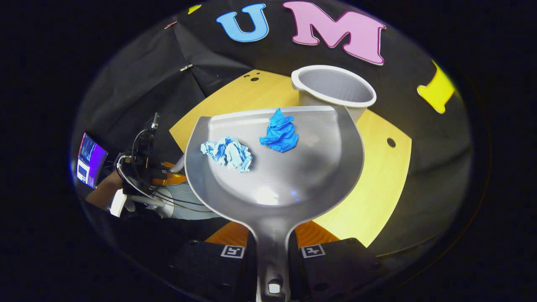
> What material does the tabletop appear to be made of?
It appears to be wood.
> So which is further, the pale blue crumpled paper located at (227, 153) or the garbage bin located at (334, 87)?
garbage bin
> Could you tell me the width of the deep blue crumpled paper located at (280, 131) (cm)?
4
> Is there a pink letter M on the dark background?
Yes, there is.
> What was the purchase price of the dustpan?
The photo cannot show that.
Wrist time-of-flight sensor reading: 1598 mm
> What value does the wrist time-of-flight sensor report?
The wrist time-of-flight sensor reports 1598 mm.
